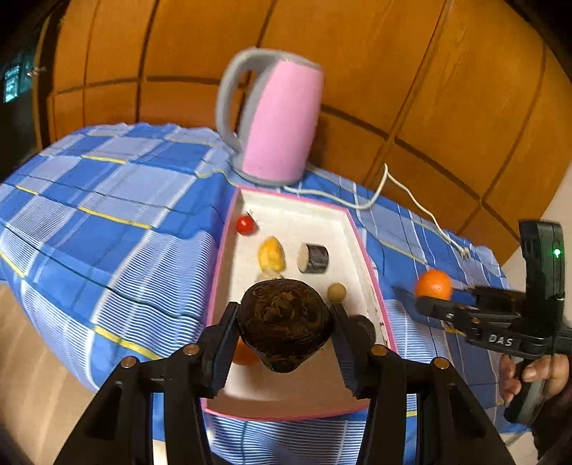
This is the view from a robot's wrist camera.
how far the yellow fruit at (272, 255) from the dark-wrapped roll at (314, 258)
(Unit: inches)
1.9 inches
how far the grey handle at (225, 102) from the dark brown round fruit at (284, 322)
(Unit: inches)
12.6 inches
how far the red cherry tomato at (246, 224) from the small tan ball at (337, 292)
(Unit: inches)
5.5 inches
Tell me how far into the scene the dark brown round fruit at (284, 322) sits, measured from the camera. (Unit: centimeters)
9.6 centimeters
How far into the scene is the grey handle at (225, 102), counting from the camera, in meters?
0.270 meters
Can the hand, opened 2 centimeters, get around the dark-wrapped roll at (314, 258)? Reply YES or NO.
NO
